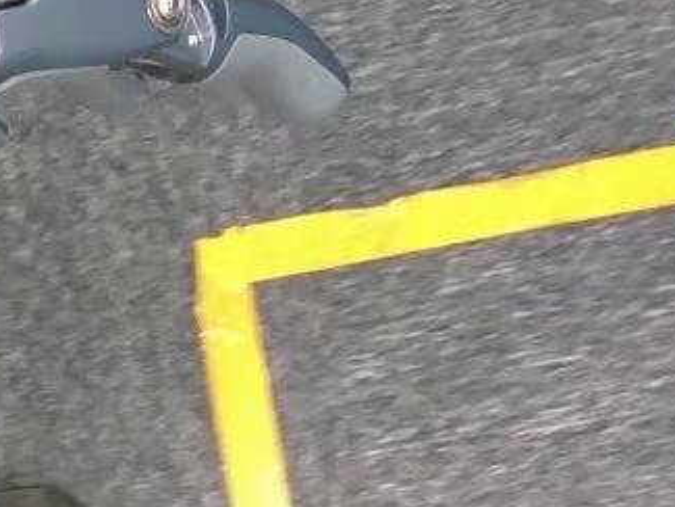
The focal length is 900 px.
Looking at this photo, what's the depth of point column 584, row 75 (cm)?
=> Approximately 63.2 cm.
Looking at this photo, what's the depth of point column 632, row 217 (cm)?
=> Approximately 63.0 cm.
Looking at this photo, what's the depth of point column 646, row 435 (cm)?
=> Approximately 63.1 cm.
Looking at this photo, what's the depth of point column 642, row 256 (cm)?
=> Approximately 63.3 cm.
Looking at this photo, what's the depth of point column 468, row 3 (cm)?
=> Approximately 62.2 cm.
Looking at this photo, what's the depth of point column 320, row 372 (cm)?
=> Approximately 59.6 cm.
